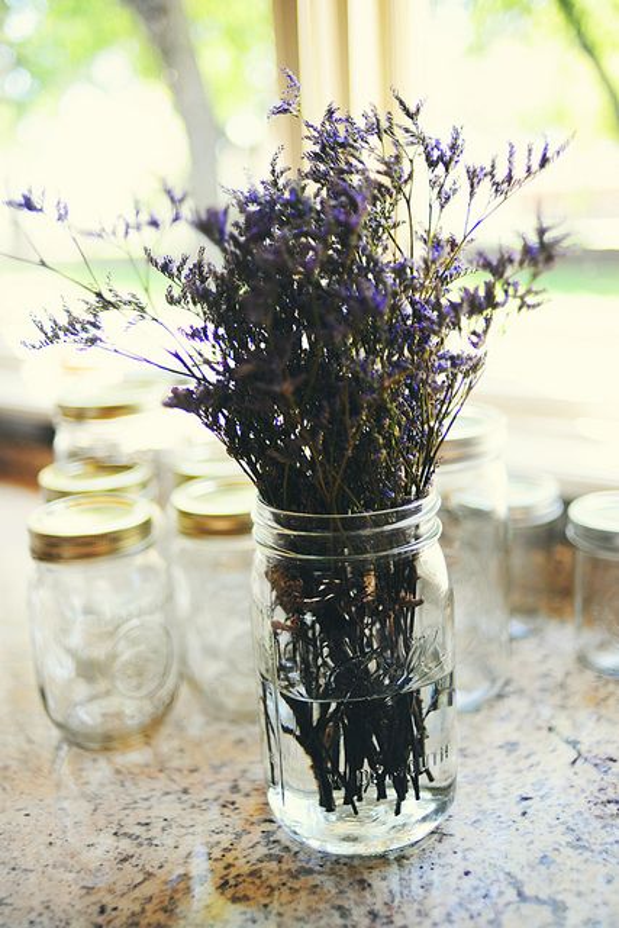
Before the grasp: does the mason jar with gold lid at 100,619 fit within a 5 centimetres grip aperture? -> No.
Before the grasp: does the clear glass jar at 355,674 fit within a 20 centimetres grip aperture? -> Yes.
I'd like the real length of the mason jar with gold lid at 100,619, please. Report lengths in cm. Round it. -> 14
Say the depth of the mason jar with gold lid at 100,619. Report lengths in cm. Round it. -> 90
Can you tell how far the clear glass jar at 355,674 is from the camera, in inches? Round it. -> 28
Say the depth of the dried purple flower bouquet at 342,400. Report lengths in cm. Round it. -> 68
